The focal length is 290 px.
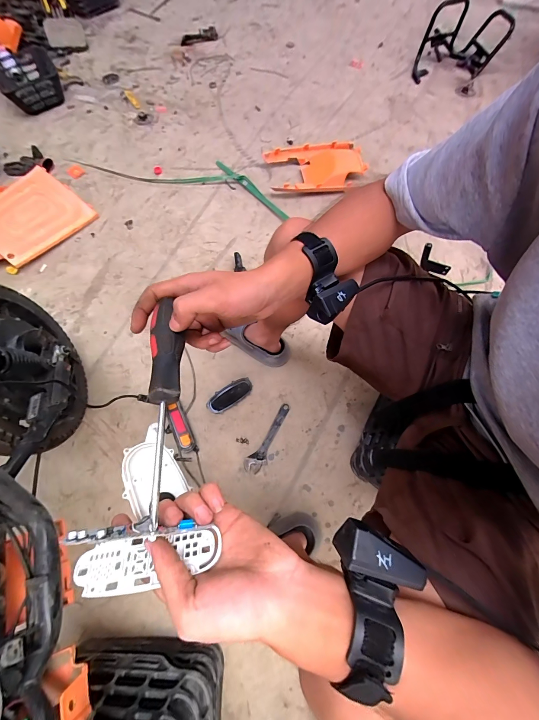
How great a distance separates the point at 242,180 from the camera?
112.7cm

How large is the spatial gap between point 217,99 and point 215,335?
168.1cm

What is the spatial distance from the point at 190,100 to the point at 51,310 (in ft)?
4.206

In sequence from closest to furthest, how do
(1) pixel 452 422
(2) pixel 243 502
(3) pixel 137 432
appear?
1. (1) pixel 452 422
2. (2) pixel 243 502
3. (3) pixel 137 432

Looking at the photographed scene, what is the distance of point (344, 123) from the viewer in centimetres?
126.9

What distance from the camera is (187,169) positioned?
1.178 metres

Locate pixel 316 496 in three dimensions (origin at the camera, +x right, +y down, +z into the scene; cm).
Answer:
(11.3, 32.6, 68.6)

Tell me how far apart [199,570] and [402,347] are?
37.3 cm

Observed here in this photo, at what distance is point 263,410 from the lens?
2.518ft

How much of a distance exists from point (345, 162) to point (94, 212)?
96.6 cm

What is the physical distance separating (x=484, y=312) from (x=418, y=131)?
1200mm

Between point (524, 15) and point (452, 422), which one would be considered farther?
point (524, 15)

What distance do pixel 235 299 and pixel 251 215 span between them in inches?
36.14

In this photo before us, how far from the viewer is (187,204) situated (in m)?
1.100

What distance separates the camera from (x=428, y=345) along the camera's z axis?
1.347ft

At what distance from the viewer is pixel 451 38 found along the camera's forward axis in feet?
4.447

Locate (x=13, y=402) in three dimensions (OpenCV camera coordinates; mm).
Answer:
(-503, 84, 564)

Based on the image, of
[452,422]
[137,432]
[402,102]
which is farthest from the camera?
[402,102]

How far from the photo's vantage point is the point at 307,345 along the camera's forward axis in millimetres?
837

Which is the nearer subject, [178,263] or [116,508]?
[116,508]

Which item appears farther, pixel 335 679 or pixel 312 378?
pixel 312 378

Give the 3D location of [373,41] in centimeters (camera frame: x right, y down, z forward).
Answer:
(53.8, -165.3, 149.2)

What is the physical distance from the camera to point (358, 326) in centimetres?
43.3
